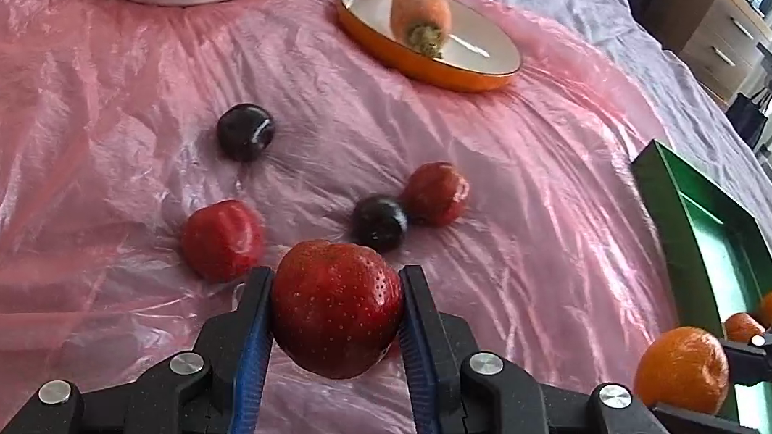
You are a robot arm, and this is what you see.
In this photo, the way the red apple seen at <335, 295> must go, left or right, to reach the dresser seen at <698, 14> is right.
The horizontal direction the carrot must move in the image to reach the green tray seen at <702, 217> is right.
Looking at the image, the dresser is positioned relative to the red apple in this vertical direction: up.
Camera depth of the carrot relative to the red apple: farther.
the depth move for the red apple to reach the green tray seen at <702, 217>, relative to the camera, is farther
Toward the green tray seen at <702, 217>, the dresser must move in the image in this vertical direction: down.
